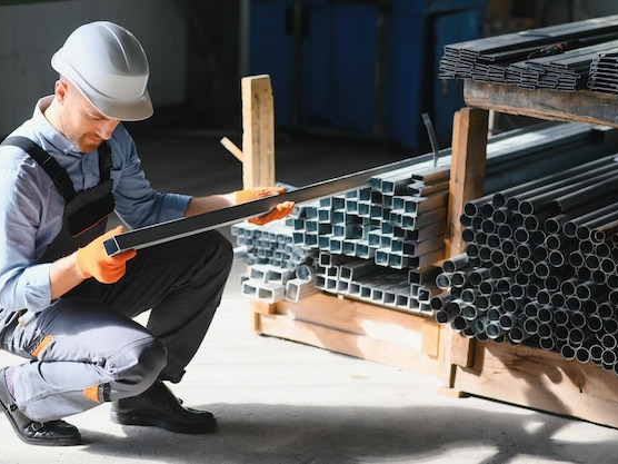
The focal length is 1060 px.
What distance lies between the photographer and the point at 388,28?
9.01m

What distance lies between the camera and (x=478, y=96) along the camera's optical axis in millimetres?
4100

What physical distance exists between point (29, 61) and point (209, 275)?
5.60 m

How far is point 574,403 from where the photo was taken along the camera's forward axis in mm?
4200

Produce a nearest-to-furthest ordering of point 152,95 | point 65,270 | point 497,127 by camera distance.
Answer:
point 65,270 → point 497,127 → point 152,95

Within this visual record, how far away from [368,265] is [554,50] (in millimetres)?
1206

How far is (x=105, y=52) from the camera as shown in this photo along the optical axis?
3.45 m

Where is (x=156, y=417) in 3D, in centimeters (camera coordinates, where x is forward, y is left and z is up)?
(404, 58, -71)

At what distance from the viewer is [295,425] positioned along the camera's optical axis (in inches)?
163

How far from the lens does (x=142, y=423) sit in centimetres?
406

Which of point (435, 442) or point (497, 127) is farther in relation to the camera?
point (497, 127)

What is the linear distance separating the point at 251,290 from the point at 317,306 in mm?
315

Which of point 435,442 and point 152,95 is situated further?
point 152,95

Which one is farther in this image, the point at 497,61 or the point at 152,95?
the point at 152,95

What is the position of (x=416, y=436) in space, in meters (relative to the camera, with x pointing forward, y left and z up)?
(4.07, -0.41, -0.78)

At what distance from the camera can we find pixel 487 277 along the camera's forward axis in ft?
13.7

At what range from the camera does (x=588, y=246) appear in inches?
155

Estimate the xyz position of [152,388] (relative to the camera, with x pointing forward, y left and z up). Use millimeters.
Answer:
(4021, 591, -593)

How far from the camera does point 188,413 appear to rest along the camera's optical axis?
13.2 feet

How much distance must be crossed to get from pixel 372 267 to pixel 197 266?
3.27 ft

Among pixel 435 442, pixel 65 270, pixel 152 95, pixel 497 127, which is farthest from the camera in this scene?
pixel 152 95

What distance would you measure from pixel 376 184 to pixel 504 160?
2.81 ft

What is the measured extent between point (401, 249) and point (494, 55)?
87cm
